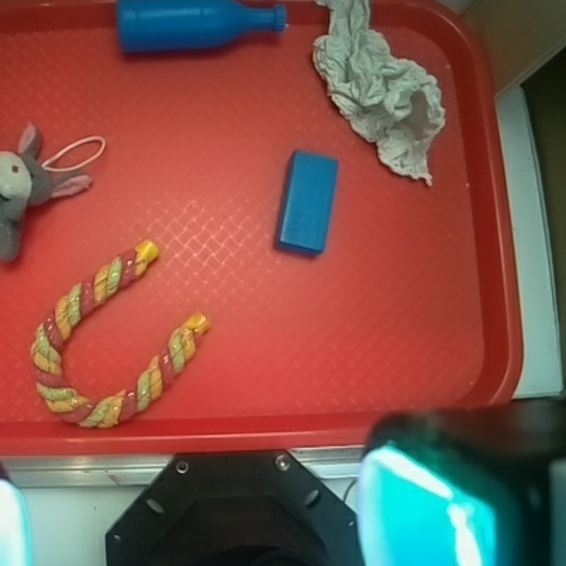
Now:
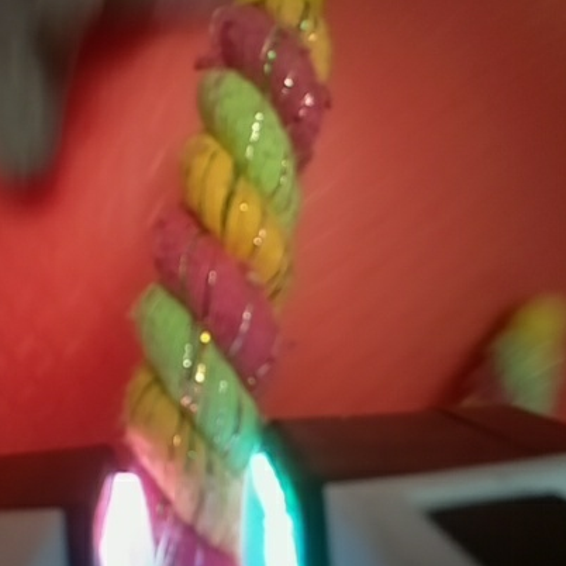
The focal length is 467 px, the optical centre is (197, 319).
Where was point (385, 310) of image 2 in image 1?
[152, 299]
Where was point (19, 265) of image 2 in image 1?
[8, 290]
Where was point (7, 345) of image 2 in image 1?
[4, 321]
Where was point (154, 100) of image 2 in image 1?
[56, 225]
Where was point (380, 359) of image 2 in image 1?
[151, 319]
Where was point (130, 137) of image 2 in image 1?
[47, 240]
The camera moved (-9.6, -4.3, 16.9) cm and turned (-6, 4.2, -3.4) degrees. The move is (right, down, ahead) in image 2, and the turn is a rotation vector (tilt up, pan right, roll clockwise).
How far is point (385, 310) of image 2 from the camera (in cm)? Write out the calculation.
Same point in image 1: (152, 299)
Lens distortion: small
Without the rotation = (152, 299) rotated by (6, -4.2, 3.4) degrees = (119, 245)
Shift in x = 119 - 385 = -266 px
Pixels from centre = 119 - 197 = -78 px
Depth = (focal length * move right - pixels from centre * move ahead) / shift = (467 * (-9.6) - (-78) * 16.9) / (-266) = (-4483.2 - (-1318.2)) / (-266) = -3165 / (-266) = 11.9 cm
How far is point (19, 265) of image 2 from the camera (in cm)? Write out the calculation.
Same point in image 1: (8, 290)
Lens distortion: small
Without the rotation = (8, 290) rotated by (6, -4.2, 3.4) degrees = (-32, 226)
Shift in x = -32 - 19 = -51 px
Pixels from centre = -32 - 197 = -229 px
Depth = (focal length * move right - pixels from centre * move ahead) / shift = (467 * (-9.6) - (-229) * 16.9) / (-51) = (-4483.2 - (-3870.1)) / (-51) = -613.1 / (-51) = 12.0 cm
